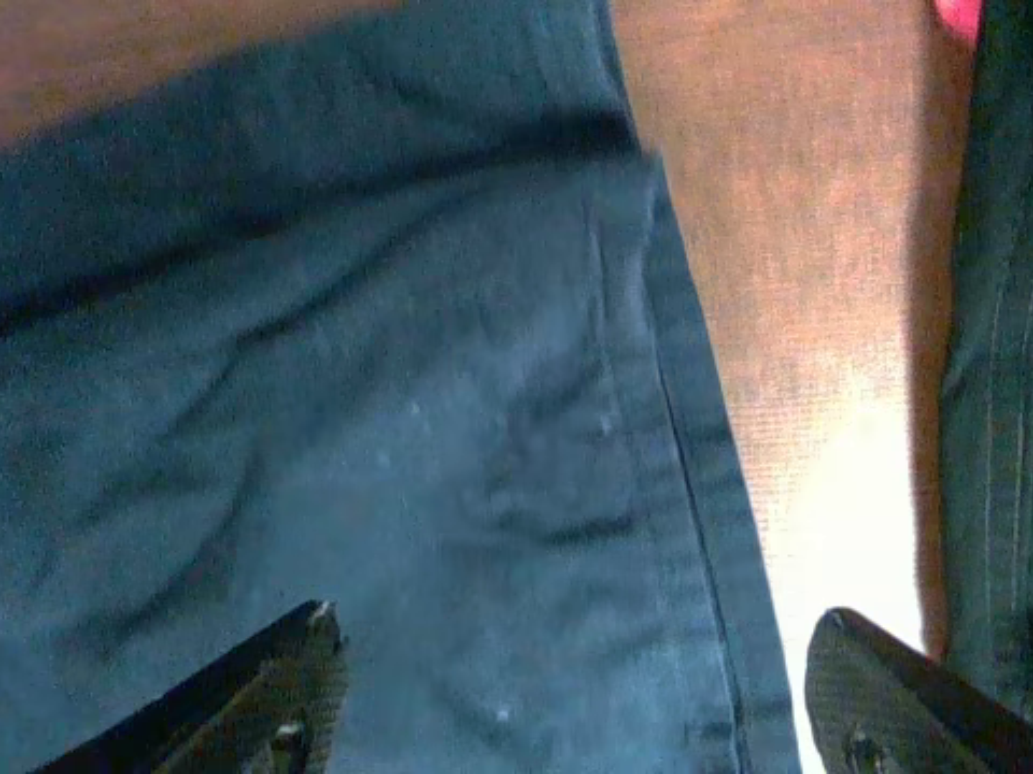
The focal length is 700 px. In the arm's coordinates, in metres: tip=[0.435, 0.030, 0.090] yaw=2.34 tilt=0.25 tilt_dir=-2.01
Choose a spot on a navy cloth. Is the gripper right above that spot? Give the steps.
Navy cloth: at (306, 366)
Where the gripper would land: (608, 449)
Offset right in the picture: about -0.079 m
Offset up in the picture: about 0.022 m
Picture right, in the arm's axes = (cos(yaw), sin(yaw)) = (cos(2.34), sin(2.34)) = (-0.696, 0.718)
Picture up, in the arm's axes = (-sin(yaw), cos(yaw)) = (-0.718, -0.696)
Move = offset right * picture right + offset up * picture up = -0.079 * (-0.696, 0.718) + 0.022 * (-0.718, -0.696) = (0.039, -0.072) m
Goal = tip + move = (0.435, 0.030) + (0.039, -0.072) = (0.474, -0.042) m
Length of the move = sqrt(0.039^2 + (-0.072)^2) = 0.082 m
Lined up (within 0.02 m)? 0.082 >= 0.02, so no
